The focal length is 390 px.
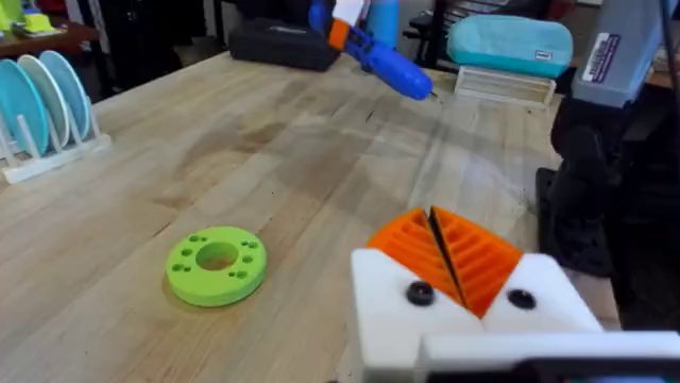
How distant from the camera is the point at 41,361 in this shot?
0.29m

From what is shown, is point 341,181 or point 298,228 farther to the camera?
point 341,181

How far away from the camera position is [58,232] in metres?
0.40

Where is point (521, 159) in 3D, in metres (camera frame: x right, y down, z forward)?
(0.288, -0.057, 0.607)

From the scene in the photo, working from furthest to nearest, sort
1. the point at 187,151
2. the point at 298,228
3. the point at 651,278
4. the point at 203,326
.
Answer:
the point at 651,278 → the point at 187,151 → the point at 298,228 → the point at 203,326

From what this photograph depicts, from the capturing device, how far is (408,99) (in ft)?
2.55

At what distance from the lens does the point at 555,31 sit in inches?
28.24

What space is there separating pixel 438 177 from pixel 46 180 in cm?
50.3

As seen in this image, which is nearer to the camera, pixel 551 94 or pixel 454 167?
pixel 454 167

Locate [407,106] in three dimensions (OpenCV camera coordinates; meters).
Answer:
(0.135, -0.170, 0.746)

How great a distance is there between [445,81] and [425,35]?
1004 mm

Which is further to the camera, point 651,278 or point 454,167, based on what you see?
point 651,278

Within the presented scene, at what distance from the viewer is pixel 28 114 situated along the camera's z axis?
463 mm

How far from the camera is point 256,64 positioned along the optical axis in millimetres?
877

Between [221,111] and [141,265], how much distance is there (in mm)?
362

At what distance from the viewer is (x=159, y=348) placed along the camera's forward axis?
306mm

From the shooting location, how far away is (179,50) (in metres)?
2.41

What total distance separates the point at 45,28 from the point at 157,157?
1198 millimetres

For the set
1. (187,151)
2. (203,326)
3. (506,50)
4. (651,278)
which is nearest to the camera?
(203,326)

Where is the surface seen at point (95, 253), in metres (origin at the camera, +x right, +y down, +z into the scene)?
(-0.239, 0.057, 0.382)

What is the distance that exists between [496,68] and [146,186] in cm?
67.8

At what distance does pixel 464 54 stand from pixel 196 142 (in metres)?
0.54

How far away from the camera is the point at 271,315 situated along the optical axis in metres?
0.34
